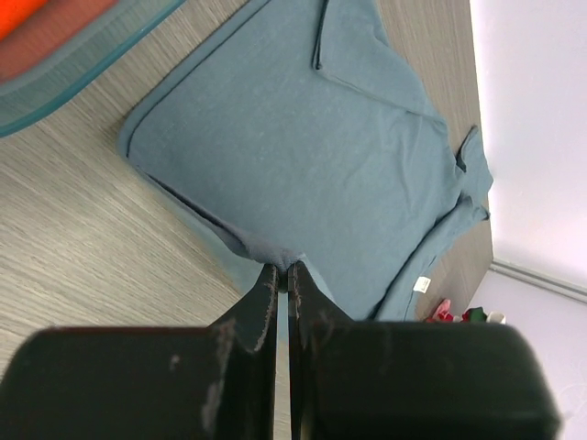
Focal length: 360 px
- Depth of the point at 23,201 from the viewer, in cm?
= 19.3
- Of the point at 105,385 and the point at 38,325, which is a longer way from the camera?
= point at 38,325
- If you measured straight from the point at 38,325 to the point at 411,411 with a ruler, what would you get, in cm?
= 25.3
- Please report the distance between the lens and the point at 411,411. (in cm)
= 3.0
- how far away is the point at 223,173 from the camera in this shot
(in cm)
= 27.9
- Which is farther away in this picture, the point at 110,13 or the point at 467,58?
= point at 467,58
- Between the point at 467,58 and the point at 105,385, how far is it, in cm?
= 60.2
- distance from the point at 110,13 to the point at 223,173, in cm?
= 15.7
